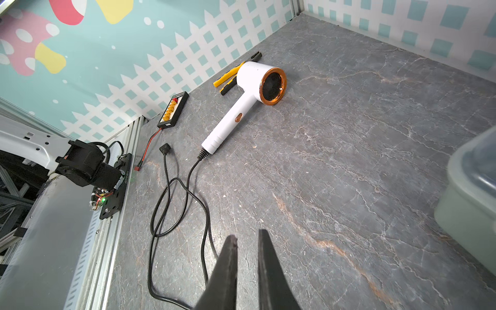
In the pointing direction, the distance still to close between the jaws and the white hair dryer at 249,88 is 14 inches.
